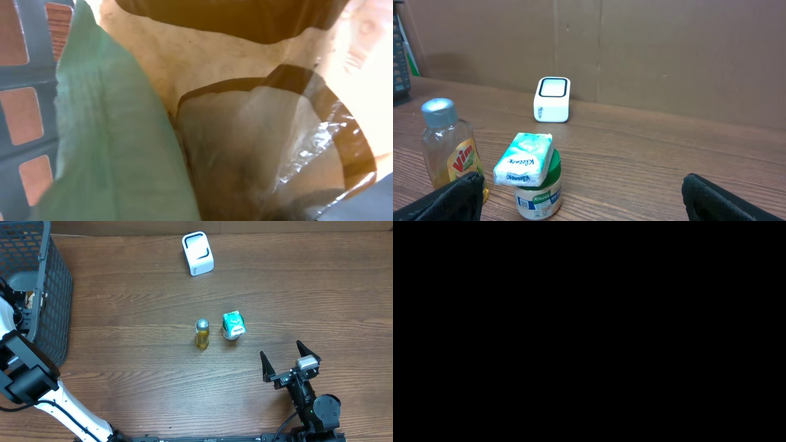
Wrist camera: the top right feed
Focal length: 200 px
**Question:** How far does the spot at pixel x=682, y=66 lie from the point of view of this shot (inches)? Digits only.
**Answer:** 21.4

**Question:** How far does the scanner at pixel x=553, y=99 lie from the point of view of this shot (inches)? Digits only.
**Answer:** 20.1

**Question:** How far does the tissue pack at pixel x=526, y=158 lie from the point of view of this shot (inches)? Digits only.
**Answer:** 8.7

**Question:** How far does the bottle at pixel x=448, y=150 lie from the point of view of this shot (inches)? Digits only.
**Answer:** 9.3

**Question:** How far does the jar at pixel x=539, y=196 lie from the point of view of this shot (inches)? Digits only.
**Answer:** 9.8

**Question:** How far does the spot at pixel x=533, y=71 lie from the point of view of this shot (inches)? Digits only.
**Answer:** 27.2

